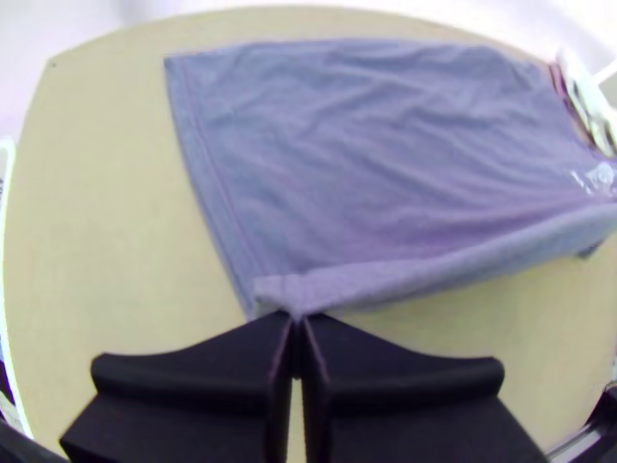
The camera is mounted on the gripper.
The z-distance from the camera to the spot at column 488, row 324 is 261 mm.
The t-shirt at column 368, row 154 appears at a camera distance of 278 mm.
Measured from the camera, the spot at column 95, row 141 is 245 mm away.
The actual distance between the t-shirt at column 368, row 154 and the spot at column 86, row 170 is close to 288 mm.
Seen from the camera, the spot at column 86, row 170 lies at a depth of 237 mm.
Looking at the spot at column 415, row 363 and the spot at column 225, row 327, what sits nearer the lens is the spot at column 415, row 363.
